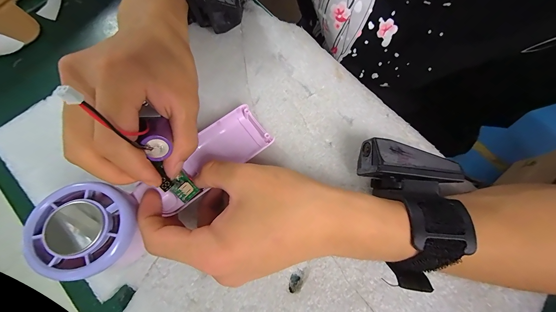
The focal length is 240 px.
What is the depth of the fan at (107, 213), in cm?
17.2
